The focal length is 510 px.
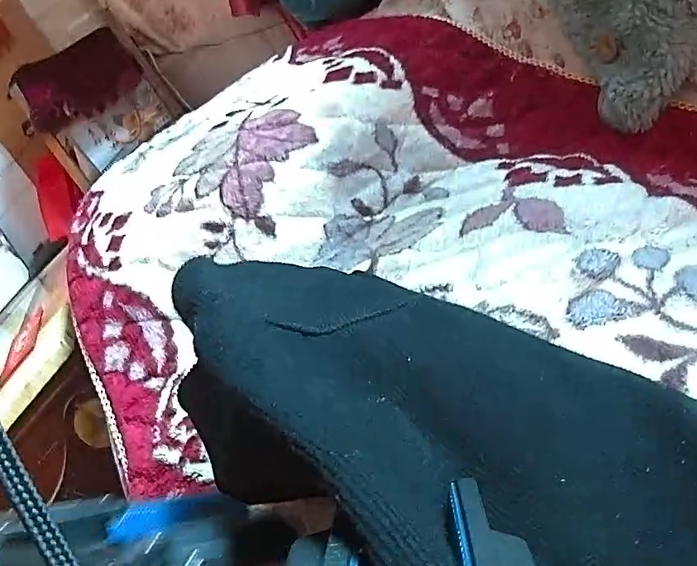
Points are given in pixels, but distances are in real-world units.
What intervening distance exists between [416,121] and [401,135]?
2.3 cm

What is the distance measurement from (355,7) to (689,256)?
94.7cm

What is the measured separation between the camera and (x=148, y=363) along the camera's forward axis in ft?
1.33

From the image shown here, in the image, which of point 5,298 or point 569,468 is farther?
point 5,298

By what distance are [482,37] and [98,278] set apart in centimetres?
46.6

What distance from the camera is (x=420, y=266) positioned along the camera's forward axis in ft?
1.02

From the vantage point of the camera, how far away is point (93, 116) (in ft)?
4.05

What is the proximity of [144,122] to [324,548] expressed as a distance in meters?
1.48

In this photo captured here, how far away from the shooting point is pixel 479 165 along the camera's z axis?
428mm

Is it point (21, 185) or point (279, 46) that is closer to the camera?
point (279, 46)

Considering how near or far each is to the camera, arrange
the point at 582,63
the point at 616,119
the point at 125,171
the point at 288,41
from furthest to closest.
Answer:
the point at 288,41 > the point at 125,171 > the point at 582,63 > the point at 616,119

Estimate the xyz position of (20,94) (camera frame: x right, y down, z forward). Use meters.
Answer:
(-0.906, -0.552, 1.121)

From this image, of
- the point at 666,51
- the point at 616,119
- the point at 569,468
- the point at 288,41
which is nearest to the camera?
the point at 569,468

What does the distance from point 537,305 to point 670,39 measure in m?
0.26

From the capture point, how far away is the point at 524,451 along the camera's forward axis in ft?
0.42

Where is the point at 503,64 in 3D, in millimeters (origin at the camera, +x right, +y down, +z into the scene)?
(151, -230, 471)

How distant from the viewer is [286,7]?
38.76 inches

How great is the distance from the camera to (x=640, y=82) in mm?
328

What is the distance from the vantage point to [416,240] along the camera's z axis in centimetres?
34.4

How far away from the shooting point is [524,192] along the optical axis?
0.34 metres

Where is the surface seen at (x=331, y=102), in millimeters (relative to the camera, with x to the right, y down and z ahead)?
(-20, -180, 482)

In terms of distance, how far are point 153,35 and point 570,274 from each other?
153.2 centimetres

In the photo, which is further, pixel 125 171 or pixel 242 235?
pixel 125 171
